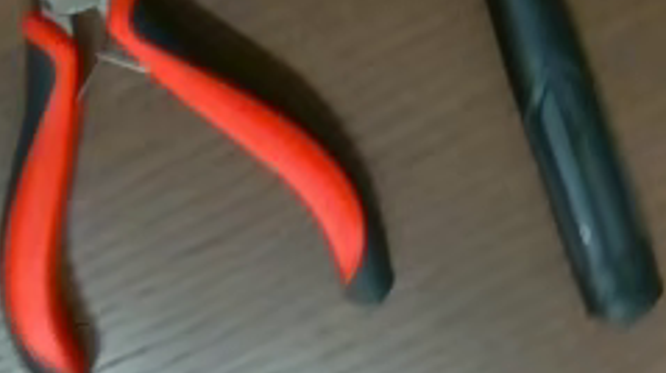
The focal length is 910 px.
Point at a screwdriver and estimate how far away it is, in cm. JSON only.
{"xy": [603, 232], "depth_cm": 18.6}
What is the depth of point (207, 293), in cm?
19.8
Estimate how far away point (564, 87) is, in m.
0.175
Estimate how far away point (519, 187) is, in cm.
19.2
